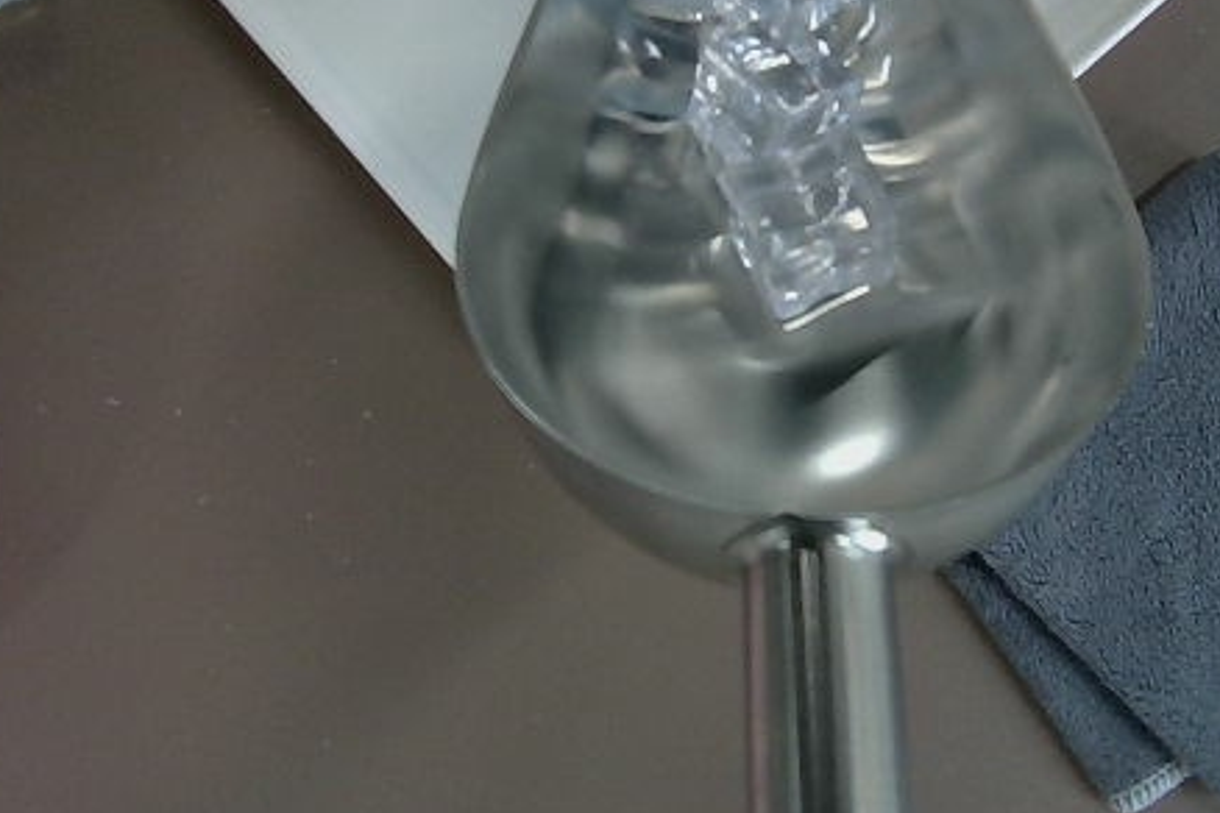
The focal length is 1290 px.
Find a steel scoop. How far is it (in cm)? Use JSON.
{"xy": [823, 458], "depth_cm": 13.3}
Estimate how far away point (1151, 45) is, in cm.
33.8
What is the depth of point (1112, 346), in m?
0.146
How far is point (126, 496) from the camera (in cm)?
32.9
